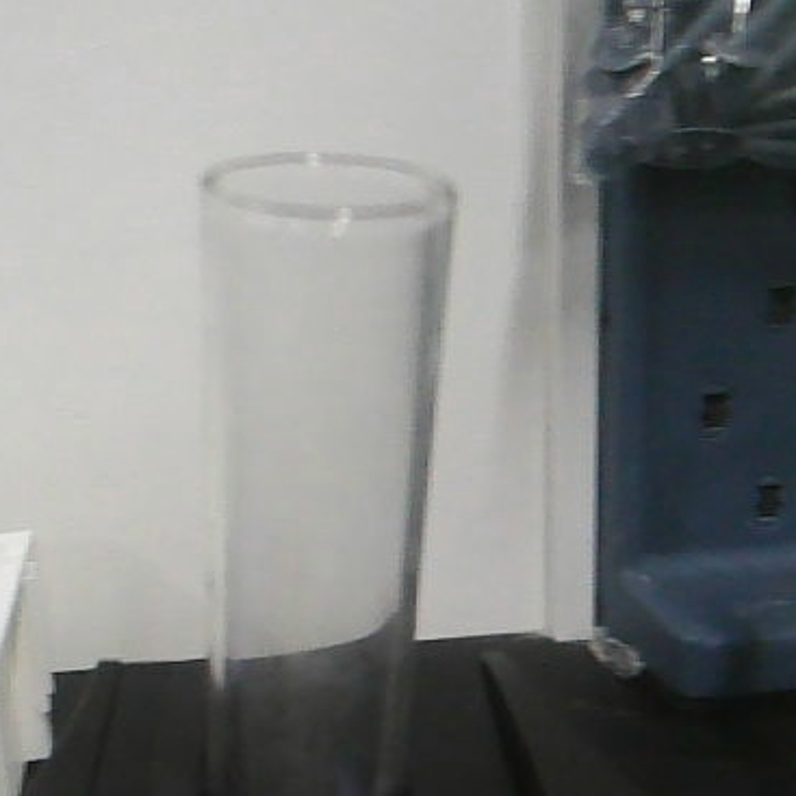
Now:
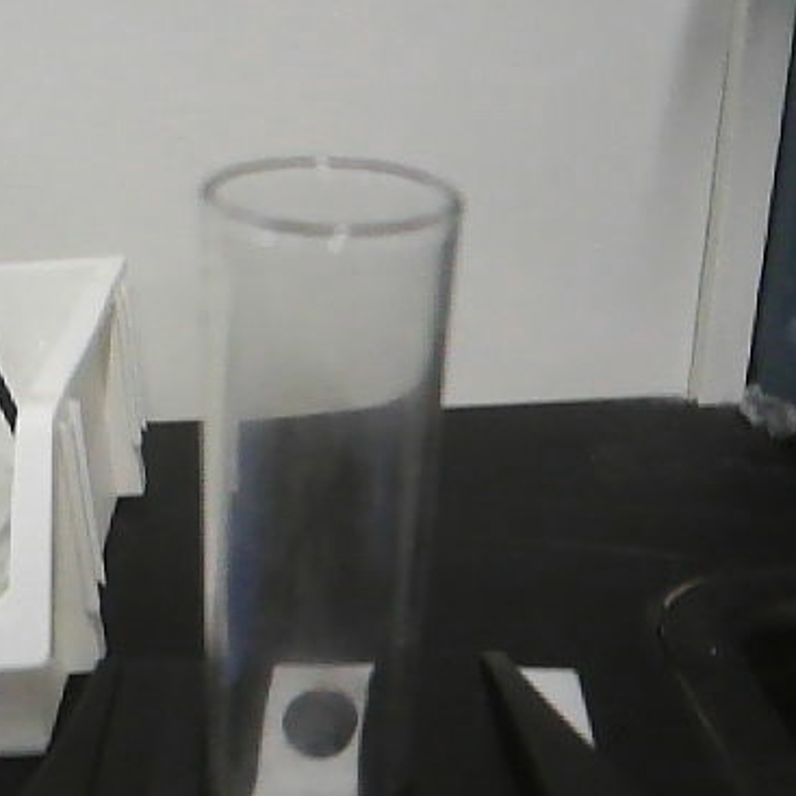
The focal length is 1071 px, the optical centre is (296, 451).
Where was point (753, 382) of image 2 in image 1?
[599, 624]
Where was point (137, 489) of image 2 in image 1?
[45, 752]
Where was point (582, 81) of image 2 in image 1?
hidden
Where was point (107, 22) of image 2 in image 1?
[18, 329]
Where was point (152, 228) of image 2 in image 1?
[58, 500]
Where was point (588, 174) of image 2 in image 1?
[444, 444]
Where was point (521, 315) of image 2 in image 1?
hidden
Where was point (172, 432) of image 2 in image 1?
[75, 682]
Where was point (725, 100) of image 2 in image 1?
[552, 384]
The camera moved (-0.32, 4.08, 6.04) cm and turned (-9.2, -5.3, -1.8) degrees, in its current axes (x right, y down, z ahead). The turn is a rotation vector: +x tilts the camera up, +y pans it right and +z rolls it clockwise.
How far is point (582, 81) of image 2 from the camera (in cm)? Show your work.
Same point in image 1: hidden, so can't triangulate
Estimated depth ≈ 52.0 cm
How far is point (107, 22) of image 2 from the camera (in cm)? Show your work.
Same point in image 1: (18, 329)
Lens distortion: small
Corrected for the turn = (18, 329) rotated by (9.2, 5.3, 1.8) degrees = (121, 147)
Shift in y = 147 - 22 = 125 px
Pixels from centre = 147 - 451 = -304 px
Depth = (focal length × move down - pixels from centre × move ahead) / shift = (1071 × 4.08 - (-304) × 6.04) / 125 = (4369.68 - (-1836.16)) / 125 = 6205.84 / 125 = 49.6 cm
